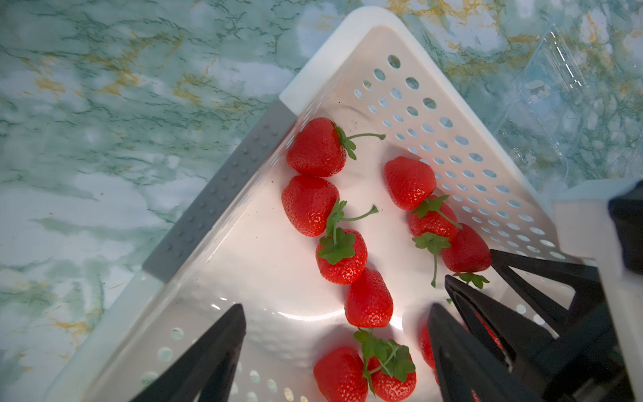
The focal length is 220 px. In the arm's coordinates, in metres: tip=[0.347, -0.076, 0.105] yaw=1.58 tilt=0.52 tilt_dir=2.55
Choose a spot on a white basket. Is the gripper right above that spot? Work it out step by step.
White basket: pixel (251, 264)
Where the gripper would land: (296, 249)
Gap right in the image ≈ -0.036 m
Gap up in the image ≈ -0.008 m
Image right, in the arm's axes = (cos(yaw), sin(yaw)) = (cos(1.58), sin(1.58)) = (-0.009, 1.000)
Image up, in the arm's axes = (-sin(yaw), cos(yaw)) = (-1.000, -0.009)
Move = gap right · image right + gap up · image up = -0.036 · (-0.009, 1.000) + (-0.008) · (-1.000, -0.009) = (0.008, -0.036) m
Goal = tip + move = (0.347, -0.076) + (0.008, -0.036) = (0.355, -0.112) m
Length of the move = √(0.008² + (-0.036)²) = 0.037 m
Lined up (within 0.02 m)? 0.037 ≥ 0.02, so no
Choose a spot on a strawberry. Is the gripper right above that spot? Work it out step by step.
Strawberry: pixel (315, 156)
Where the gripper would land: (296, 249)
Gap right in the image ≈ 0.009 m
Gap up in the image ≈ 0.069 m
Image right, in the arm's axes = (cos(yaw), sin(yaw)) = (cos(1.58), sin(1.58)) = (-0.009, 1.000)
Image up, in the arm's axes = (-sin(yaw), cos(yaw)) = (-1.000, -0.009)
Move = gap right · image right + gap up · image up = 0.009 · (-0.009, 1.000) + 0.069 · (-1.000, -0.009) = (-0.069, 0.008) m
Goal = tip + move = (0.347, -0.076) + (-0.069, 0.008) = (0.278, -0.068) m
Length of the move = √((-0.069)² + 0.008²) = 0.069 m
Lined up (within 0.02 m)? 0.069 ≥ 0.02, so no
